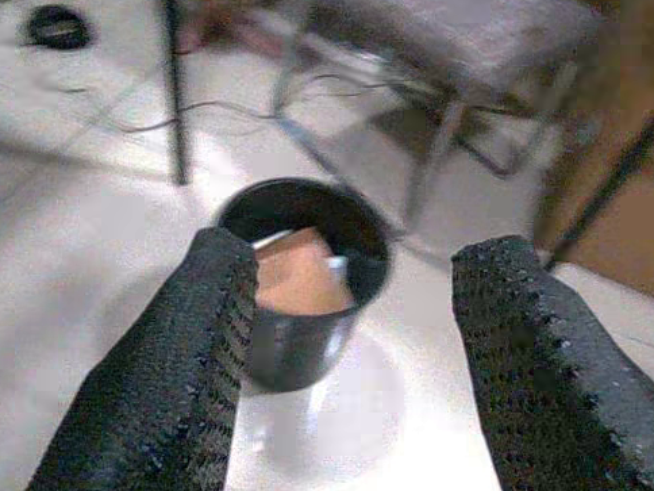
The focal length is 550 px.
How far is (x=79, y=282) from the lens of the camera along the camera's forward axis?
896 mm

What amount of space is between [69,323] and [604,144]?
3.038 ft

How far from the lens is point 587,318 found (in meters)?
0.073

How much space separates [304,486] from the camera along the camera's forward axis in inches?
30.16

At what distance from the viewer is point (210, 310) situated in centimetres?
7.2

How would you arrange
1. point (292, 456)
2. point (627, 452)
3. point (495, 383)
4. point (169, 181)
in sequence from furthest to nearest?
point (169, 181), point (292, 456), point (495, 383), point (627, 452)

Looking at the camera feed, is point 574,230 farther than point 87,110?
No

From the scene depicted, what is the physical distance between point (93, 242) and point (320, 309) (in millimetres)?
428

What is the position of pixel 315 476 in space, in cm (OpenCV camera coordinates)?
(-1.7, 31.7, 77.6)

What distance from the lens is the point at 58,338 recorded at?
0.834 meters

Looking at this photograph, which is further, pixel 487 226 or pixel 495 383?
pixel 487 226

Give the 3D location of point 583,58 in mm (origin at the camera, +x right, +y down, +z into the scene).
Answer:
(462, -337, 980)

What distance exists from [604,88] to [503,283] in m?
1.147

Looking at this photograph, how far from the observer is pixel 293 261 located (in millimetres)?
841

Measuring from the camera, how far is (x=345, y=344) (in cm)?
83.5

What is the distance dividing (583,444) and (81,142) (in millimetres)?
1187

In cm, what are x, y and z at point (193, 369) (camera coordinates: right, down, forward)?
(-1.5, 1.4, 6.4)

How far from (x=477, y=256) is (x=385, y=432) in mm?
786

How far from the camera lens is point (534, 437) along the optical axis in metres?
0.072

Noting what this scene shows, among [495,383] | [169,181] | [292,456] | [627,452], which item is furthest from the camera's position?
[169,181]

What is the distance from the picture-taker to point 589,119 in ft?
3.540

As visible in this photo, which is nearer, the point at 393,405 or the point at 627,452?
the point at 627,452

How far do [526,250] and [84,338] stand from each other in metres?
0.863
